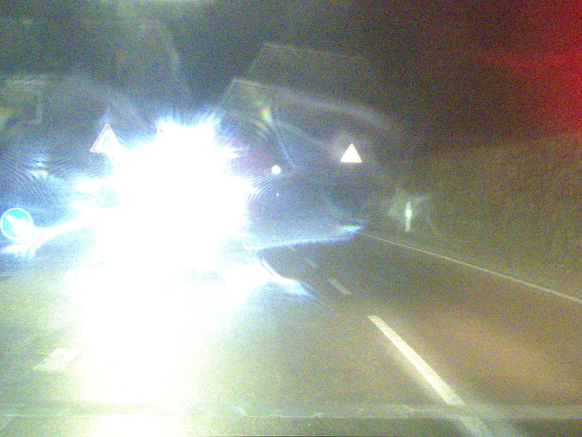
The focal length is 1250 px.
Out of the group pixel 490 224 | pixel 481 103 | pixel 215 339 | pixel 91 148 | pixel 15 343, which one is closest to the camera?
pixel 215 339

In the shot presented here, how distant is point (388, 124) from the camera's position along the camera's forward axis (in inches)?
1976

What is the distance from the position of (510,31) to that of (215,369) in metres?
33.6

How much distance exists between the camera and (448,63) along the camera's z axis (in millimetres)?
48052

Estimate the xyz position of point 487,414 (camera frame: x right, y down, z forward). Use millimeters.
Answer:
(1345, 1329, 8523)

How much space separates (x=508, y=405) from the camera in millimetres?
8793

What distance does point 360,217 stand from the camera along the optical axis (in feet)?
165

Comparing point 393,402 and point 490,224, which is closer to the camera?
point 393,402

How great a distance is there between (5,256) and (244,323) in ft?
37.2

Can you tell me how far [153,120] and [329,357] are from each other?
2096cm

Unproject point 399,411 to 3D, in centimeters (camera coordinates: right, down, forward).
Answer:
(76, 135, 877)

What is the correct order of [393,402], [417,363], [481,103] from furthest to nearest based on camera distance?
[481,103], [417,363], [393,402]

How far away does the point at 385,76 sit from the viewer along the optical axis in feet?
164

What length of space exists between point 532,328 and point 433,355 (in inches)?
107

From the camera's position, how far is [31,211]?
2393 cm

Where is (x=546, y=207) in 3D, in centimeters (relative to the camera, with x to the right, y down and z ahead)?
(512, -22, 2498)

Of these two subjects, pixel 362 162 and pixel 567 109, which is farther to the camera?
pixel 362 162

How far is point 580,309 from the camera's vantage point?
15.9 meters

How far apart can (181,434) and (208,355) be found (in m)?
3.50

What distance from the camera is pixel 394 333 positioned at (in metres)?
13.2

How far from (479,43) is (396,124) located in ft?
20.4

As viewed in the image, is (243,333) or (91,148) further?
(91,148)

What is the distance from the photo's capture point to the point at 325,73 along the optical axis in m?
50.2
